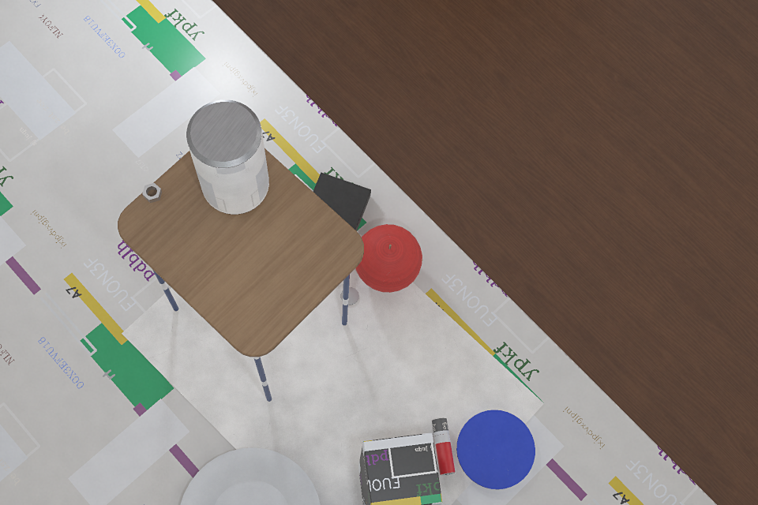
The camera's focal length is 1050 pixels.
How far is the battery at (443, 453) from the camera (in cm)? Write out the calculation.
Real size ≈ 6.6 cm
Opposite edges: (438, 418), (447, 474)
Size in pixels = sqrt((447 - 438)^2 + (474 - 418)^2) = 57 px
Distance from the camera = focal length * real size / size in pixels = 1050 * 6.6 / 57 = 121.6 cm
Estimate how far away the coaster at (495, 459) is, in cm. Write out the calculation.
Real size ≈ 9.2 cm
Opposite edges: (495, 410), (495, 488)
Size in pixels = 488 - 410 = 78 px
Distance from the camera = focal length * real size / size in pixels = 1050 * 9.2 / 78 = 123.8 cm
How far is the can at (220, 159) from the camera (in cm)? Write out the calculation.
Real size ≈ 6.4 cm
Opposite edges: (195, 167), (264, 146)
Size in pixels = sqrt((264 - 195)^2 + (167 - 146)^2) = 72 px
Distance from the camera = focal length * real size / size in pixels = 1050 * 6.4 / 72 = 93.3 cm
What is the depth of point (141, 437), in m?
1.240
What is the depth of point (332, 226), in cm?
102.2
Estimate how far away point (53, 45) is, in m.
1.402
